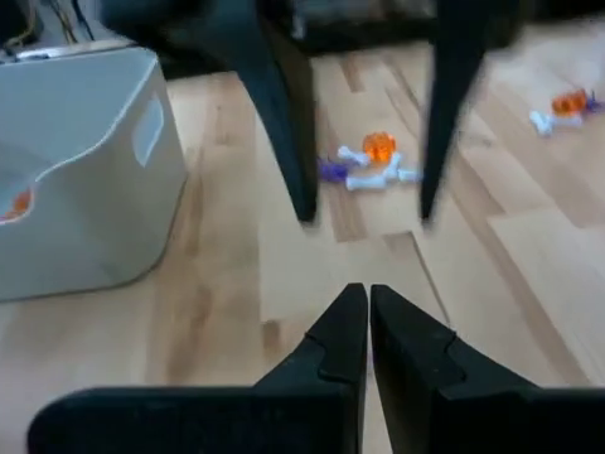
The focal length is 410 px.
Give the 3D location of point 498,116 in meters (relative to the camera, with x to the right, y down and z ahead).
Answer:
(0.152, -0.085, 0.306)

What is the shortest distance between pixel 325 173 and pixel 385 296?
0.190 meters

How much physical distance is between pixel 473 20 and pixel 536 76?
0.288 meters

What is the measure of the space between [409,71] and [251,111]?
6.13 inches

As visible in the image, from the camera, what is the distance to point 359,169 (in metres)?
0.276

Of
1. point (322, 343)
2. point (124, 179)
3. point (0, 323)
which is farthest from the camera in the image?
point (0, 323)

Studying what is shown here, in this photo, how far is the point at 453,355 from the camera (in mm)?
66

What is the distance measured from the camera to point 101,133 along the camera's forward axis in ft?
0.987

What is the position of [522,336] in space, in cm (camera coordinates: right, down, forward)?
(9.7, 4.8, 17.2)

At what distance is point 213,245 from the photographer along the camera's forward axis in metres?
0.244

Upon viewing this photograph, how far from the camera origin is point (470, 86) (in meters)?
0.123

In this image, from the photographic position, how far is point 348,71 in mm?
400

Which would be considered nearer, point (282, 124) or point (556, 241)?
point (282, 124)

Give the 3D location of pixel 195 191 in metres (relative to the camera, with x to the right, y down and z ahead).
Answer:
(-0.073, -0.025, 0.287)

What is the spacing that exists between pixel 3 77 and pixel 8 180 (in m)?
0.077

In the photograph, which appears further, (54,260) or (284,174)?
(54,260)

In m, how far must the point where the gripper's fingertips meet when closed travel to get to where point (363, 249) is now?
0.117

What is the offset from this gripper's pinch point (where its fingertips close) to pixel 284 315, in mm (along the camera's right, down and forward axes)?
(-27, 23, 91)

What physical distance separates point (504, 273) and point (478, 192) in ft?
0.214

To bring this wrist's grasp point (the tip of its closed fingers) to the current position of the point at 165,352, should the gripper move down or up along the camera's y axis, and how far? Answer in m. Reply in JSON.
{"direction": "down", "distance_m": 0.038}

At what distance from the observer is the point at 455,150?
0.280m

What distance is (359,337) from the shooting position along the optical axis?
2.90 inches

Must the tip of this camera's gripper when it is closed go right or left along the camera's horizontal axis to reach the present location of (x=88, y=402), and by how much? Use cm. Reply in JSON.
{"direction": "left", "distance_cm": 3.6}

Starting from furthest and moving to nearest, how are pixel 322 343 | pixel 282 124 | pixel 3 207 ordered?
pixel 3 207, pixel 282 124, pixel 322 343

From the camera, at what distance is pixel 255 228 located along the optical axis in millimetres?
249

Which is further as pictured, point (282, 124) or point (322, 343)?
point (282, 124)

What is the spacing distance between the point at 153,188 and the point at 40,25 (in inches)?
154.19
